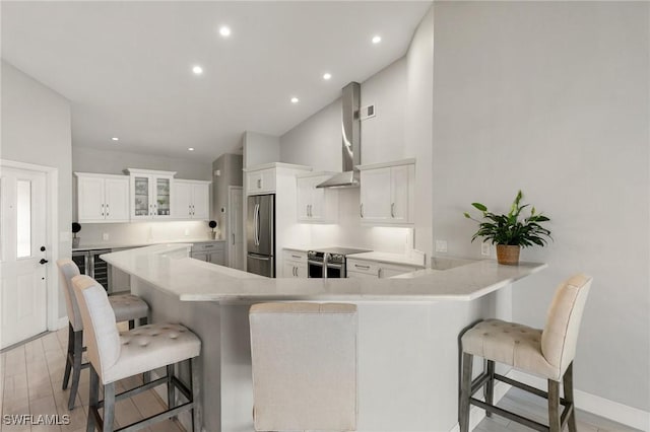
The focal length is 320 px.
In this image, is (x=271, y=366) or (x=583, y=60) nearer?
(x=271, y=366)

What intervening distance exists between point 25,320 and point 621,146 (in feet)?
19.5

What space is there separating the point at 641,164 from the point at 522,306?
1348 millimetres

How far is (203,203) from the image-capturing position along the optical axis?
6867 millimetres

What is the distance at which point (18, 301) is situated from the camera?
11.8 ft

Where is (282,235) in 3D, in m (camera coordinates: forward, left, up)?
(5.25, 0.70, -0.33)

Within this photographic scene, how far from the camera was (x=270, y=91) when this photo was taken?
15.2 feet

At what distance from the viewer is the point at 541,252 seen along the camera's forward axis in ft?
8.58

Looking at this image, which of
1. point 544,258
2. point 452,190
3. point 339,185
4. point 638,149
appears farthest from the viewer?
point 339,185

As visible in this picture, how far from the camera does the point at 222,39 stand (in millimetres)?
3438

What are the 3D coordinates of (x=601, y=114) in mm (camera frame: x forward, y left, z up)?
(2326, -2021, 745)

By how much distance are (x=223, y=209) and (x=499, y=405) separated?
5.75 m

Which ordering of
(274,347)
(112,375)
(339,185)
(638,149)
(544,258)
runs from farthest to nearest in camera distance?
(339,185) > (544,258) > (638,149) > (112,375) > (274,347)

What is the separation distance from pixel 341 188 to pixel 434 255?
213 centimetres

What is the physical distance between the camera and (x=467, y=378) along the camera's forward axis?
1.96 m

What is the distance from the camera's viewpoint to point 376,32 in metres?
3.60

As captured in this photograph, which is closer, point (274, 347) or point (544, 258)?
point (274, 347)

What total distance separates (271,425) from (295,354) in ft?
1.14

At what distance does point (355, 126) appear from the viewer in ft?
15.5

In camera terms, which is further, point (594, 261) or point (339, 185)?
point (339, 185)

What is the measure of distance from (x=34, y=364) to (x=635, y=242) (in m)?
5.21

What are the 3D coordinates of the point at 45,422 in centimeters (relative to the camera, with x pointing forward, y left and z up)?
(224, 197, -145)

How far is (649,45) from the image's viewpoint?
2.15m
